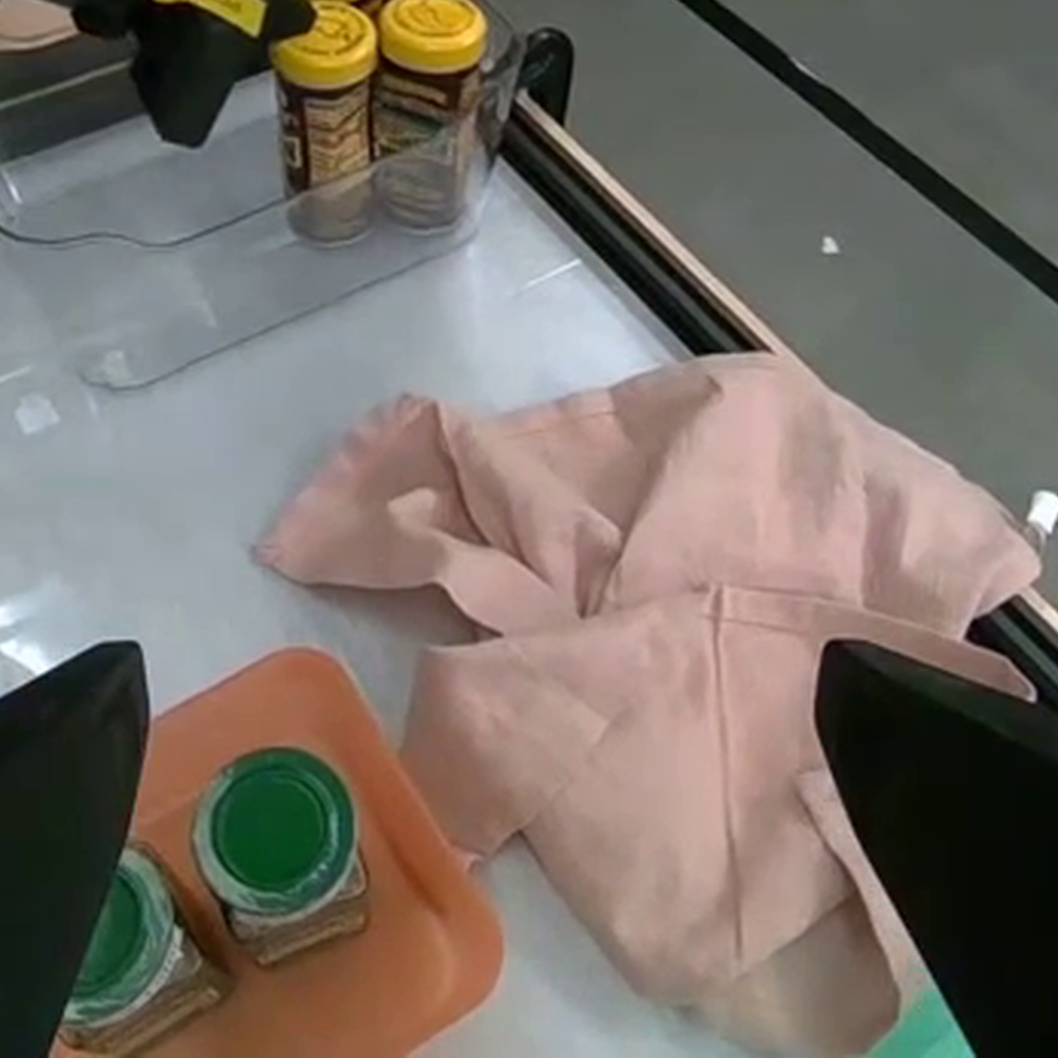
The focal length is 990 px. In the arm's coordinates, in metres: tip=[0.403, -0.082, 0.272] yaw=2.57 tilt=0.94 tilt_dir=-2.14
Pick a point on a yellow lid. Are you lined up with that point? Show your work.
Yellow lid: at (431, 19)
Where the gripper would land if lowered vertically: (426, 1001)
Gap right in the image ≈ 0.003 m
Gap up in the image ≈ 0.396 m
Image right, in the arm's axes = (cos(yaw), sin(yaw)) = (cos(2.57), sin(2.57)) = (-0.841, 0.541)
Image up, in the arm's axes = (-sin(yaw), cos(yaw)) = (-0.541, -0.841)
Move = gap right × image right + gap up × image up = 0.003 × (-0.841, 0.541) + 0.396 × (-0.541, -0.841) = (-0.217, -0.331) m
New position = tip + move = (0.403, -0.082) + (-0.217, -0.331) = (0.186, -0.413) m
Length of the move = √((-0.217)² + (-0.331)²) = 0.396 m
Lined up (within 0.02 m)? 0.396 ≥ 0.02, so no
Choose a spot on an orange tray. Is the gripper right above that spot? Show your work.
Orange tray: at (358, 998)
Where the gripper would land if lowered vertically: (426, 1001)
Gap right in the image ≈ -0.023 m
Gap up in the image ≈ 0.002 m
Image right, in the arm's axes = (cos(yaw), sin(yaw)) = (cos(2.57), sin(2.57)) = (-0.841, 0.541)
Image up, in the arm's axes = (-sin(yaw), cos(yaw)) = (-0.541, -0.841)
Move = gap right × image right + gap up × image up = -0.023 × (-0.841, 0.541) + 0.002 × (-0.541, -0.841) = (0.018, -0.014) m
New position = tip + move = (0.403, -0.082) + (0.018, -0.014) = (0.421, -0.096) m
Length of the move = √(0.018² + (-0.014)²) = 0.023 m
Lined up (within 0.02 m)? 0.023 ≥ 0.02, so no
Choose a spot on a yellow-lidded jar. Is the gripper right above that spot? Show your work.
Yellow-lidded jar: at (324, 62)
Where the gripper would land if lowered vertically: (426, 1001)
Gap right in the image ≈ -0.044 m
Gap up in the image ≈ 0.366 m
Image right, in the arm's axes = (cos(yaw), sin(yaw)) = (cos(2.57), sin(2.57)) = (-0.841, 0.541)
Image up, in the arm's axes = (-sin(yaw), cos(yaw)) = (-0.541, -0.841)
Move = gap right × image right + gap up × image up = -0.044 × (-0.841, 0.541) + 0.366 × (-0.541, -0.841) = (-0.161, -0.332) m
New position = tip + move = (0.403, -0.082) + (-0.161, -0.332) = (0.242, -0.414) m
Length of the move = √((-0.161)² + (-0.332)²) = 0.369 m
Lined up (within 0.02 m)? 0.369 ≥ 0.02, so no
